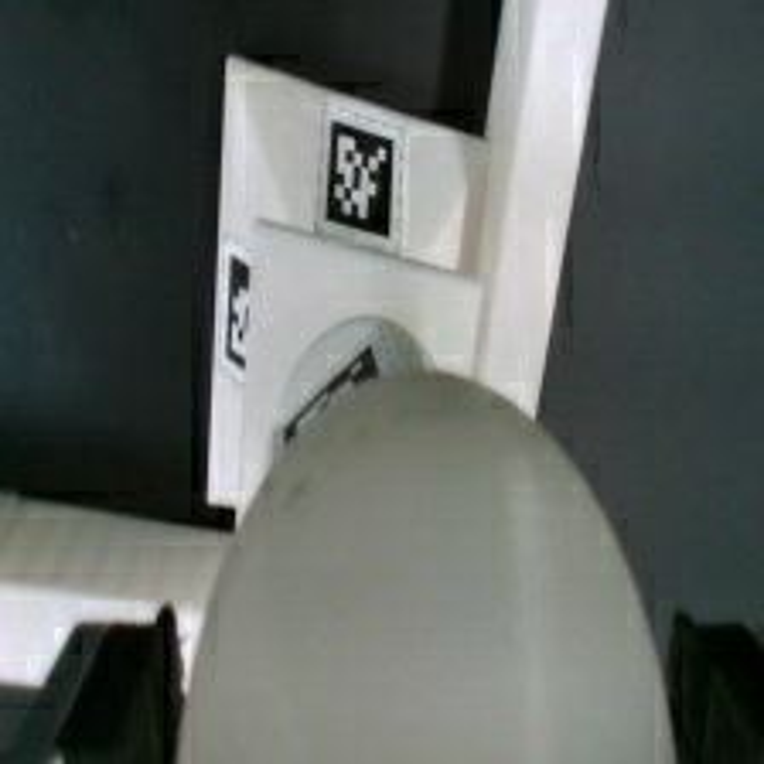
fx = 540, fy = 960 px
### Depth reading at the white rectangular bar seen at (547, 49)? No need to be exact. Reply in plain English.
That's 15 centimeters.

